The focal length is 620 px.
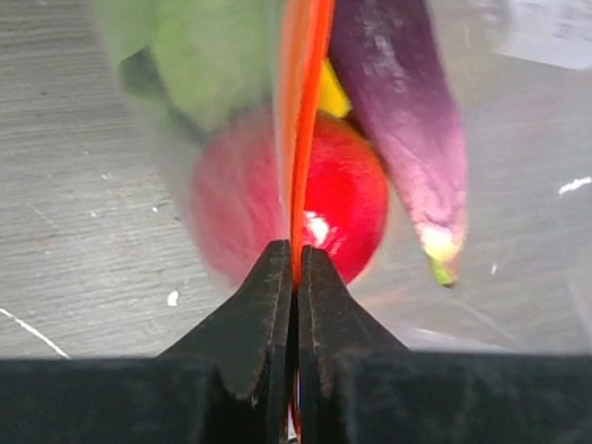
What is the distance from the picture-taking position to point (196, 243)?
0.375 meters

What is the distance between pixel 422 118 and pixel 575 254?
0.333 metres

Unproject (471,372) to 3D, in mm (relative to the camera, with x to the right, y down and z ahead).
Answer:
(10, 8, 35)

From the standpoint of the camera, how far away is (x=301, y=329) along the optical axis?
0.095m

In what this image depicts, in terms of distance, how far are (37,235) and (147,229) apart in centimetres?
6.1

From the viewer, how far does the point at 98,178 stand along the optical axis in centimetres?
35.1

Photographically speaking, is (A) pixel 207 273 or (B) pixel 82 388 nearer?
(B) pixel 82 388

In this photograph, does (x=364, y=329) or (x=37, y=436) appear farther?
(x=364, y=329)

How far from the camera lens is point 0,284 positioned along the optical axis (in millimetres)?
347

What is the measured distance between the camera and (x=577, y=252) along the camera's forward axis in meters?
0.485

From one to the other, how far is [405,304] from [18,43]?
11.68 inches

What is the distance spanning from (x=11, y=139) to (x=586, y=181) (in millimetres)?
403

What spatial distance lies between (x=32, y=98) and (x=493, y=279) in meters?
0.337

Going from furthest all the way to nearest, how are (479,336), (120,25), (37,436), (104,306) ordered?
(479,336) > (104,306) > (120,25) > (37,436)

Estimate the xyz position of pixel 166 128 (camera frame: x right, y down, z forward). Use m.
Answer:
(-0.076, -0.055, 0.358)

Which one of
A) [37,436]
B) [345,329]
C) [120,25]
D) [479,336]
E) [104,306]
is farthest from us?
[479,336]

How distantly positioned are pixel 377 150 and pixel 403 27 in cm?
4.4

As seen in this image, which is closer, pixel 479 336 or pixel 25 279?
pixel 25 279

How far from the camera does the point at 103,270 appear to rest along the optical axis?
36.5 centimetres

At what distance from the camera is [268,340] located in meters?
0.088

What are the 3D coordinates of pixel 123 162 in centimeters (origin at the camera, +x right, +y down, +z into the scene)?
(-9.9, -3.4, 35.4)

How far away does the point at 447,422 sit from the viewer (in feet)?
0.110

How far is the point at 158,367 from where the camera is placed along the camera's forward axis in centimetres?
3.6
